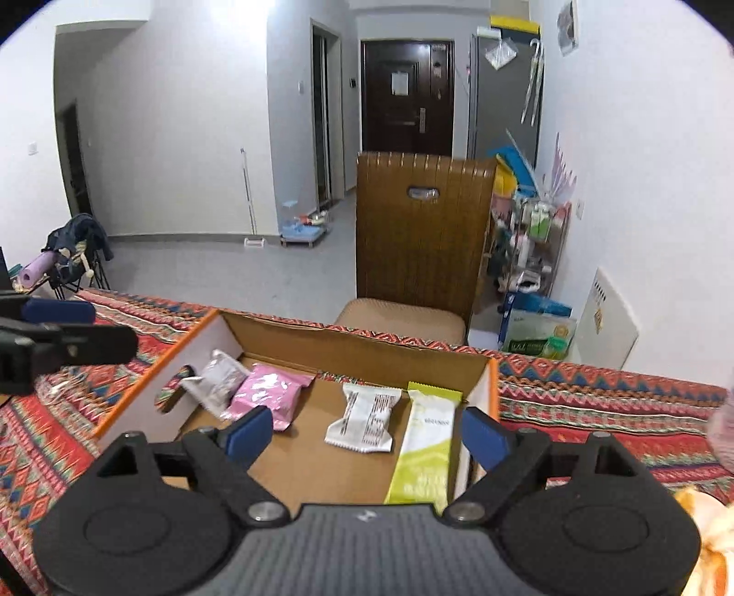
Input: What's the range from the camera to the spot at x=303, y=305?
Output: About 1.950 meters.
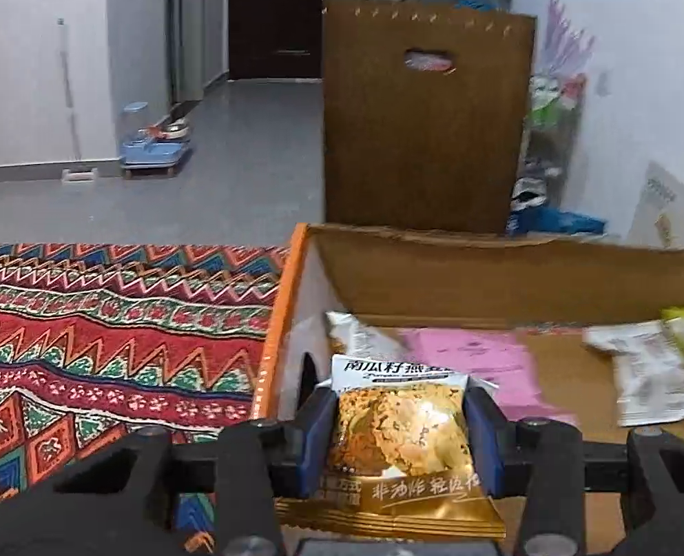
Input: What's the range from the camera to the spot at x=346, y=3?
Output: About 0.827 meters.
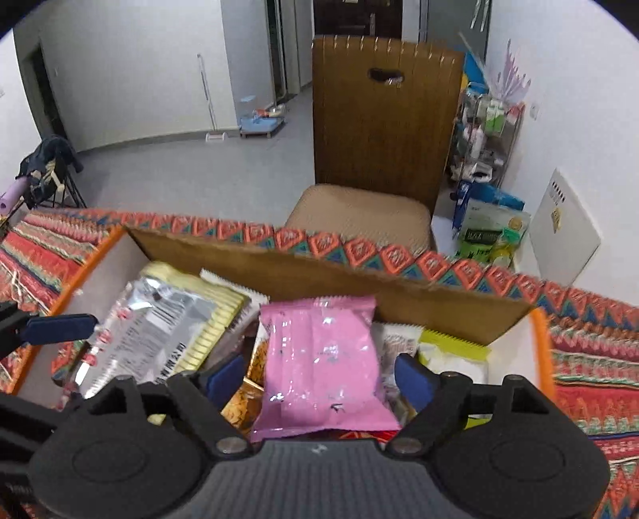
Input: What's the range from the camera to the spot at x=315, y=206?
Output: About 0.774 meters.
